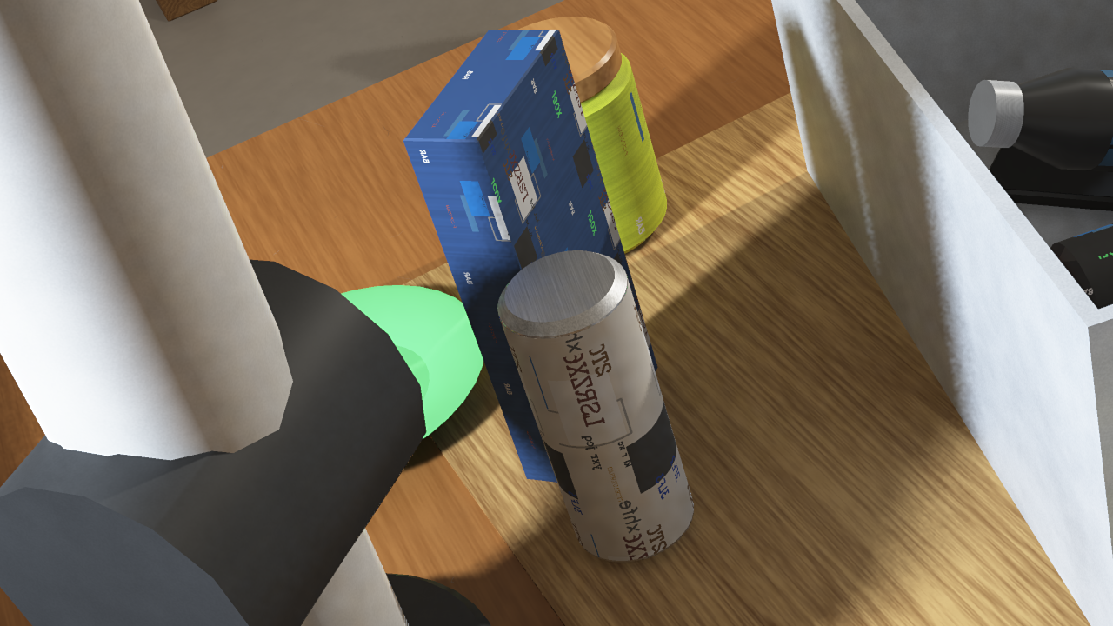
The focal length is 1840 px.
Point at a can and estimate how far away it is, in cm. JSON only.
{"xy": [597, 403], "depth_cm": 72.8}
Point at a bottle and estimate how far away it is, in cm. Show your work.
Pixel: (1049, 117)
Endpoints: (1040, 76), (1040, 159)
Span in pixels = 159 − 76 = 83 px
Actual span ≈ 3.7 cm
Distance = focal length × actual span / span in pixels = 1840 × 3.7 / 83 = 82.0 cm
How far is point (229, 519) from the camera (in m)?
0.59
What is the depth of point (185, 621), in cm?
60.0
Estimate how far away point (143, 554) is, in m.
0.58
